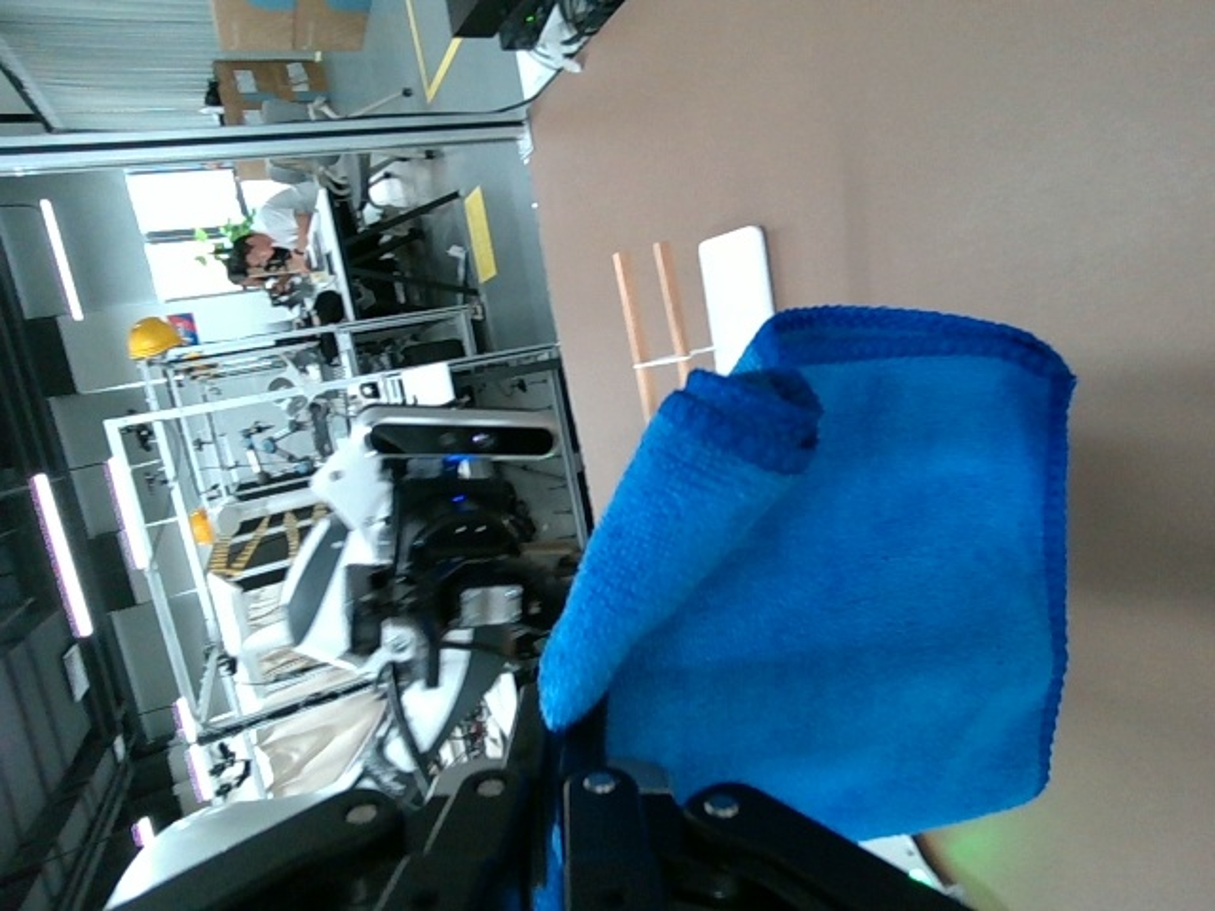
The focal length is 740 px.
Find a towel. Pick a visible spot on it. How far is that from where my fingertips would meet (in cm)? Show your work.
Where the fingertips would meet: at (563, 725), depth ≈ 16.4 cm
Towel: at (855, 572), depth ≈ 14.7 cm
Ahead = object depth - fingertip depth = 14.7 - 16.4 = -1.7 cm
Right of the fingertips ≈ 5.9 cm
Down from the fingertips ≈ -3.7 cm
Total distance = √(ahead² + right² + down²) = √((-1.7)² + 5.9² + (-3.7)²) = 7.2 cm
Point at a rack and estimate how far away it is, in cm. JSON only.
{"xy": [731, 306], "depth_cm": 81.8}
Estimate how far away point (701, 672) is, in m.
0.147
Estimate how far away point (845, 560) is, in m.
0.147
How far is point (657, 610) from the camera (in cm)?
14.1
